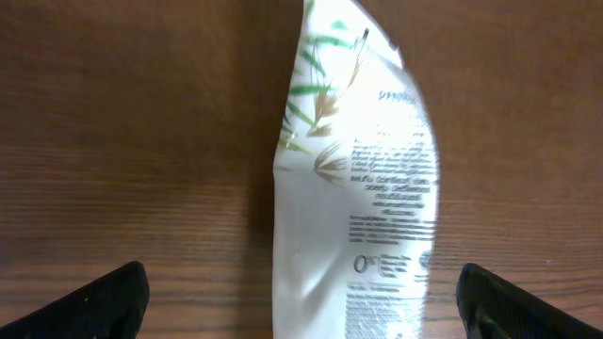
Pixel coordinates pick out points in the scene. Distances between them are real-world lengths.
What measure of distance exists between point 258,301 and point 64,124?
109mm

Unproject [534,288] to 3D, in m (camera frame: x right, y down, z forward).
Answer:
(0.144, 0.073, 0.185)

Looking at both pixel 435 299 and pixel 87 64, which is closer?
pixel 87 64

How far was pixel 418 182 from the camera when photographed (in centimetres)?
11.1

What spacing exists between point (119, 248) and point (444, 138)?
0.168 meters

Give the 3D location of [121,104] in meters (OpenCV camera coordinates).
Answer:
(-0.073, -0.027, 0.125)

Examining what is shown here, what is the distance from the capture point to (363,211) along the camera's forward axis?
0.360 feet

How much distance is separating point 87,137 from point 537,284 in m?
0.254

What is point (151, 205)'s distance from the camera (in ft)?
0.417

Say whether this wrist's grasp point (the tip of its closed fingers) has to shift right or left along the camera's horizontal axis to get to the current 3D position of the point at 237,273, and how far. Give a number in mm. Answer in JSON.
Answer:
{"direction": "left", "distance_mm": 27}

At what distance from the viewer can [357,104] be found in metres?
0.107

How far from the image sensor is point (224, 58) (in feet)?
0.450

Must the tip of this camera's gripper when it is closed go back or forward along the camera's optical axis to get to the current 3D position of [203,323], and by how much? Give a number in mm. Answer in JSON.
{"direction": "forward", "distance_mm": 37}

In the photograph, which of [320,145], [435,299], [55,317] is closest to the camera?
[55,317]

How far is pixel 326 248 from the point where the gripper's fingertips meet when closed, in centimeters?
2.0

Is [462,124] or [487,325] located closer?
[487,325]

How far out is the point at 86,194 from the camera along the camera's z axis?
0.396ft

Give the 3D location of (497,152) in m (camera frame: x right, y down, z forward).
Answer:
(0.118, -0.010, 0.180)

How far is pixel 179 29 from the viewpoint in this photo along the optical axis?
0.132 meters

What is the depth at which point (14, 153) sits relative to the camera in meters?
0.114

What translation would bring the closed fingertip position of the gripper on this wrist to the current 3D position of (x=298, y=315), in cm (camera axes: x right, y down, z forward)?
(0.0, 1.9, 1.6)

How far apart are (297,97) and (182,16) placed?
0.069 metres

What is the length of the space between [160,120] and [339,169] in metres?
0.078

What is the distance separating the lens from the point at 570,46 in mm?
200

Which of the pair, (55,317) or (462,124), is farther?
(462,124)

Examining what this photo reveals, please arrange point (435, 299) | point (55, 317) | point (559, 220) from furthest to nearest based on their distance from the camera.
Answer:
point (559, 220) > point (435, 299) > point (55, 317)

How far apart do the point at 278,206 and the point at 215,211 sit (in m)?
0.035
